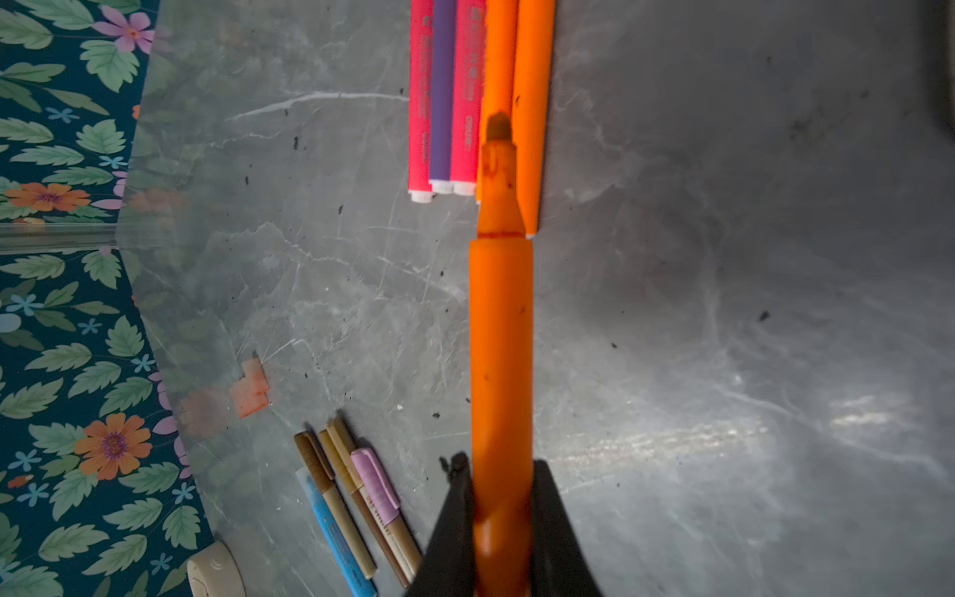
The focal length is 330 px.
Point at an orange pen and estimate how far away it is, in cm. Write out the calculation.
Pixel: (495, 492)
Endpoints: (471, 354), (532, 354)
Span in the image = 532 − 471 = 61 px
Real span ≈ 1.3 cm
Distance = focal length × real span ÷ span in the image = 330 × 1.3 ÷ 61 = 7.0 cm
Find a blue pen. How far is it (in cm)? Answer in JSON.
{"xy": [349, 566], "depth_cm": 30.5}
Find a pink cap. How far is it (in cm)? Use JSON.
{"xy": [373, 475], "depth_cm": 26.6}
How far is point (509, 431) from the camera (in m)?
0.070
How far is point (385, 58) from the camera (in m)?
0.205
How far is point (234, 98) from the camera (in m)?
0.317
